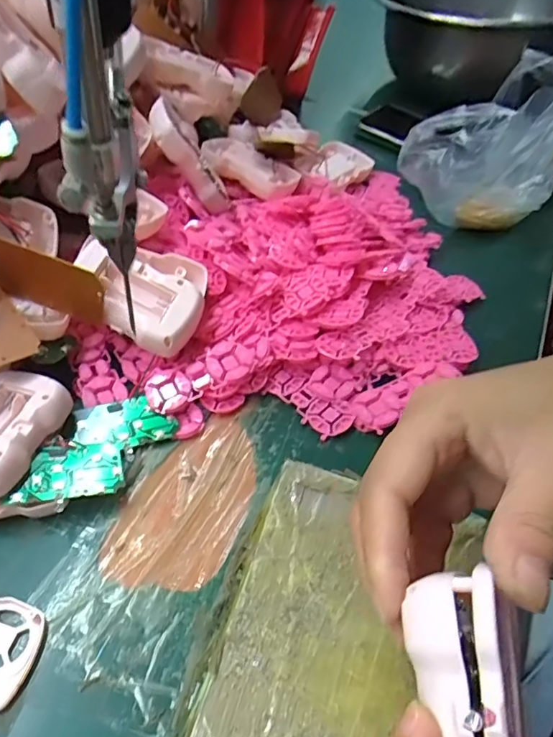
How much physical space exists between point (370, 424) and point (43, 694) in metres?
0.260

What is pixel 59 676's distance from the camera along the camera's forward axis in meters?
0.216

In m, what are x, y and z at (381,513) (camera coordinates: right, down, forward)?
(0.035, 0.050, 0.171)

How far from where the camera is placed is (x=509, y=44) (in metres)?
0.653

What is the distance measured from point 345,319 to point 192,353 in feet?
0.367

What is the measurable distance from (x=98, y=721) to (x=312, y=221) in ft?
1.320

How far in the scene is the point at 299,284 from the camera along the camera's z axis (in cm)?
40.8

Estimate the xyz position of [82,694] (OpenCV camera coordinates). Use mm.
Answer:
(-95, 159, 212)

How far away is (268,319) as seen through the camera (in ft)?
1.284

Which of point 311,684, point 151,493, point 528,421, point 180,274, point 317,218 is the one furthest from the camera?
point 317,218

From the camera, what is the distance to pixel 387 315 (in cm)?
42.2

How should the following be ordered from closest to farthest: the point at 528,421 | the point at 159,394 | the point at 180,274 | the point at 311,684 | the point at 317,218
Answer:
the point at 528,421, the point at 311,684, the point at 159,394, the point at 180,274, the point at 317,218

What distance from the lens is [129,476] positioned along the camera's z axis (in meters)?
0.305

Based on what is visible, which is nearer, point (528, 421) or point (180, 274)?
point (528, 421)

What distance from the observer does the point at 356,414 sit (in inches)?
14.26

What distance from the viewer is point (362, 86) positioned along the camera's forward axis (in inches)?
31.32

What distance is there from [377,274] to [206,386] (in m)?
0.166

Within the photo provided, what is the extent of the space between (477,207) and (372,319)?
0.617ft

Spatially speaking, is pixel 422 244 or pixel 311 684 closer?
pixel 311 684

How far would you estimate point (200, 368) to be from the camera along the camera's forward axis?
1.159ft

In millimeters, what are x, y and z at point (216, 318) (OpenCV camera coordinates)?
(-45, -31, 380)

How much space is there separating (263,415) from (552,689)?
0.846ft

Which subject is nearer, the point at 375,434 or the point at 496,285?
the point at 375,434
